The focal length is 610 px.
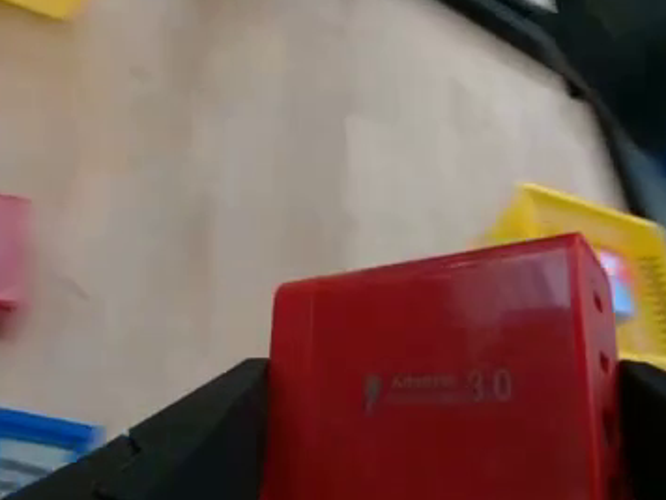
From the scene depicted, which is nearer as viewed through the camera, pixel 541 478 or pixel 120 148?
pixel 541 478

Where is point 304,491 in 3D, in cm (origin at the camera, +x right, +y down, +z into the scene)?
(-0.4, 3.8, 9.3)

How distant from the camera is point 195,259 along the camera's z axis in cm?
27.7

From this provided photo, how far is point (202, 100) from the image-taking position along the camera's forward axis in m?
0.33

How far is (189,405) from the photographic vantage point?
85 mm

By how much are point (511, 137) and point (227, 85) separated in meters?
0.25

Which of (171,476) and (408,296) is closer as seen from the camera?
(171,476)

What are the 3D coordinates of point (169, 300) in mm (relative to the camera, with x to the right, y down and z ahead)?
(-68, 22, 259)

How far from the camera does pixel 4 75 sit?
277 millimetres

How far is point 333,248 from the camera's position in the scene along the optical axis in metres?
0.32

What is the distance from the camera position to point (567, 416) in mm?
79

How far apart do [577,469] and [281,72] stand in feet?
1.11

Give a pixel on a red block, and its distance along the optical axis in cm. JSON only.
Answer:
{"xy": [436, 403], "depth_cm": 8.8}

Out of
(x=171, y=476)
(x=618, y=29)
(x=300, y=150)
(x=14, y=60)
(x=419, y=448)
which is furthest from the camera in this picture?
(x=300, y=150)

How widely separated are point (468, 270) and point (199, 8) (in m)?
0.33

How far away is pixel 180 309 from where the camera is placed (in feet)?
0.85

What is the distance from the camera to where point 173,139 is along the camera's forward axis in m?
0.31

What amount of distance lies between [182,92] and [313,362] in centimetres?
25.9
